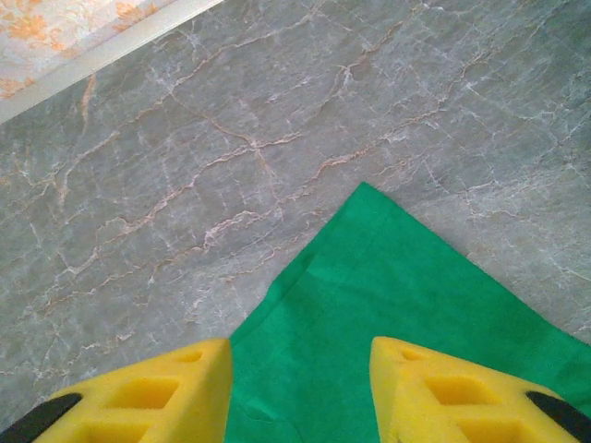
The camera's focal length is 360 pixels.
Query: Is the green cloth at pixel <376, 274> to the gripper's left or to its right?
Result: Right.
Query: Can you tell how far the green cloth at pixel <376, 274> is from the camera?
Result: Approx. 18.6 cm.
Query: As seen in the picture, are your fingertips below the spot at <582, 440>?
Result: No.
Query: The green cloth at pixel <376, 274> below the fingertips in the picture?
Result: No.
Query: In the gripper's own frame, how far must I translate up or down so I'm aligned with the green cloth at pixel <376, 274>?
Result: Down by 3.5 cm.
